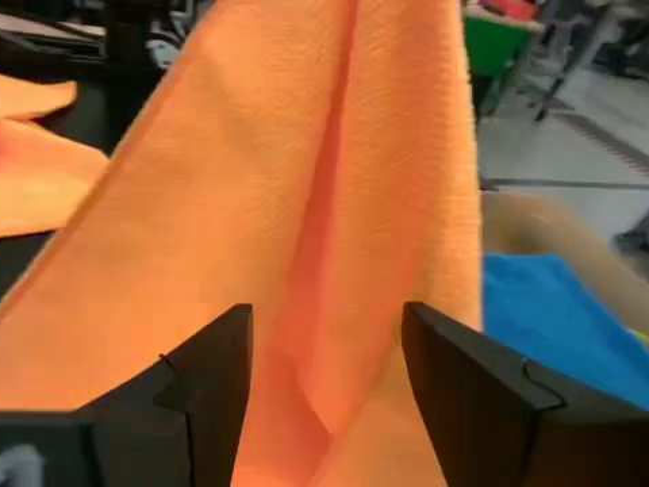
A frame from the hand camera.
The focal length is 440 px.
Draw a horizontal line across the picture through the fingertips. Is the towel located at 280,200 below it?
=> No.
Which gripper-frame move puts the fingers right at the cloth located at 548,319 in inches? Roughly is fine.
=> 7 inches right, 4 inches down, 7 inches forward.
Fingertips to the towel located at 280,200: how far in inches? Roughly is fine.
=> Roughly 2 inches.
